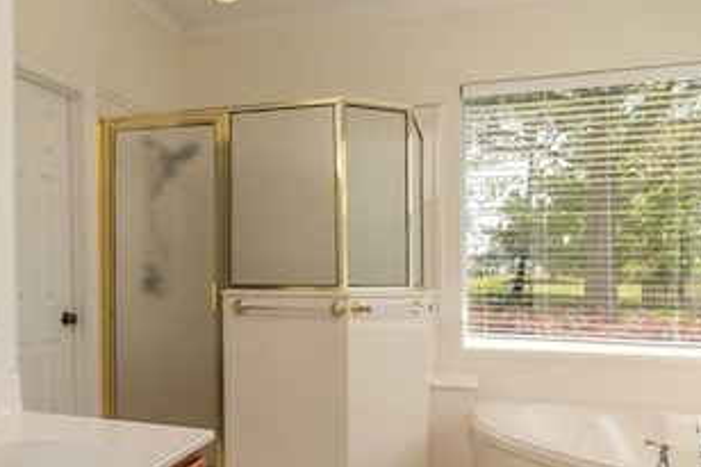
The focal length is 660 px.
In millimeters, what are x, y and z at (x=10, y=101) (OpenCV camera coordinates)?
(-930, -366, 1659)

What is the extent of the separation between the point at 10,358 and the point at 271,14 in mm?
2803

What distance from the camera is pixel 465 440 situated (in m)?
3.34

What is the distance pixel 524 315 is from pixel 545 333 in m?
0.14

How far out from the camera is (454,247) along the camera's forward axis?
3.84 metres

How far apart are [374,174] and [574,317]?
4.56 feet

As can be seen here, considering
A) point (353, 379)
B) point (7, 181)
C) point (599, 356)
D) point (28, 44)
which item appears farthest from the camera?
point (599, 356)

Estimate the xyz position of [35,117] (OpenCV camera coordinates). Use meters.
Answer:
(-1.41, -0.53, 2.73)

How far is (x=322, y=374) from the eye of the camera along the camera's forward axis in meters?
3.01

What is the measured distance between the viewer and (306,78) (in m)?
3.97

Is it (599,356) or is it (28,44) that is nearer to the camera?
(28,44)

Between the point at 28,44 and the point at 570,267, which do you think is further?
the point at 570,267

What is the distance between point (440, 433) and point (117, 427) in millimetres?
2172

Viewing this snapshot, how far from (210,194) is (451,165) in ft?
4.56

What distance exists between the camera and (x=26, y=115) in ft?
8.71

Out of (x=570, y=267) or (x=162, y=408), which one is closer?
(x=162, y=408)

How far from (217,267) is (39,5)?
1.43 metres

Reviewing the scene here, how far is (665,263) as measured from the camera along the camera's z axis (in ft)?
12.2

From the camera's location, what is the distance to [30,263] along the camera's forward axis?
2.70 m

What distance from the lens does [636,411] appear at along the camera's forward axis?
11.8 feet

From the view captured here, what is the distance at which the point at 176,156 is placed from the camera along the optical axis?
128 inches

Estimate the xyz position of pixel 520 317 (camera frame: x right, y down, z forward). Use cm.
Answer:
(87, 47, 384)

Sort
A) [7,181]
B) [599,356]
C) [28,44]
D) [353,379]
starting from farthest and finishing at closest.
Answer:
[599,356] → [353,379] → [28,44] → [7,181]
